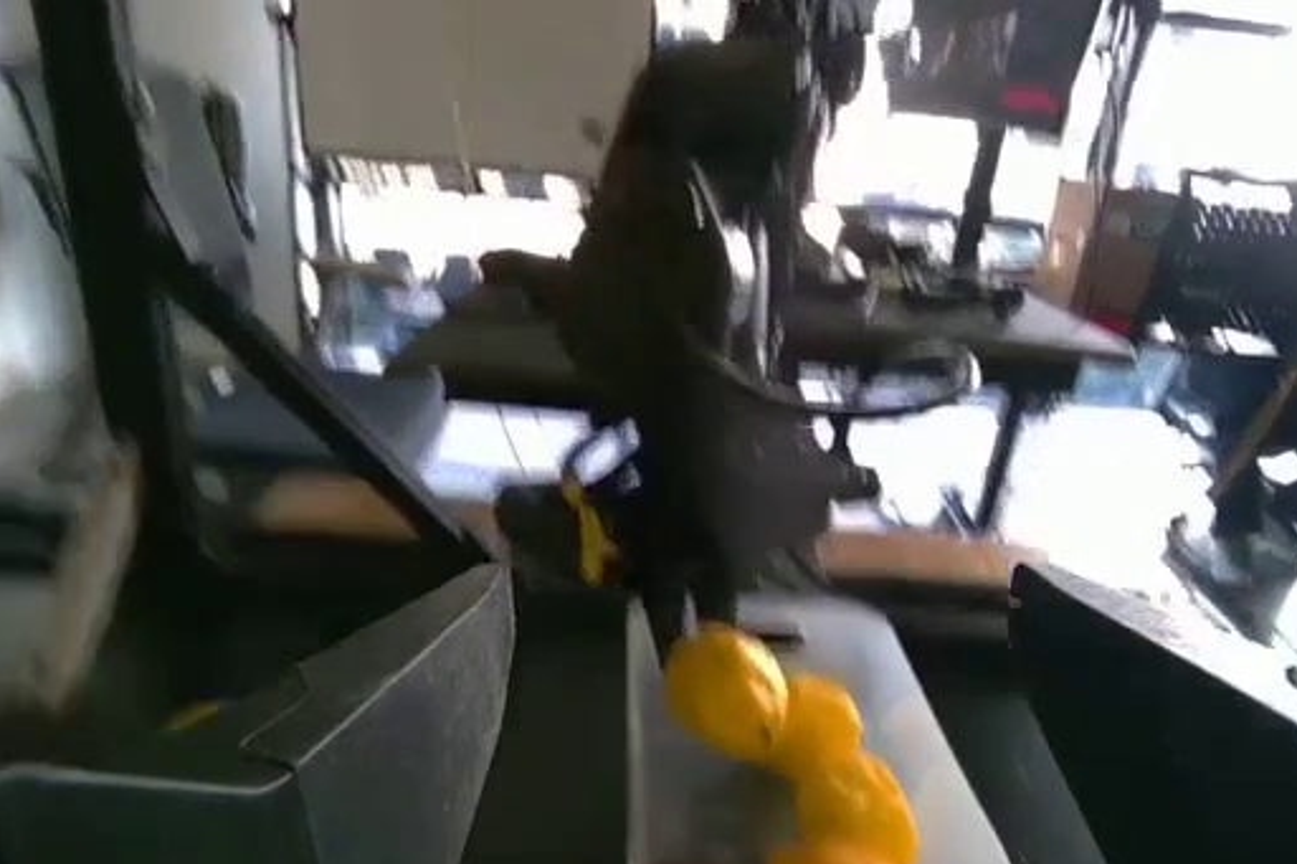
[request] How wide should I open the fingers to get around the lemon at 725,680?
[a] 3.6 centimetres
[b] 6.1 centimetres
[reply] b
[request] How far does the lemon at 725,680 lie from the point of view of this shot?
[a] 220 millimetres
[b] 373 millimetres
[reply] b
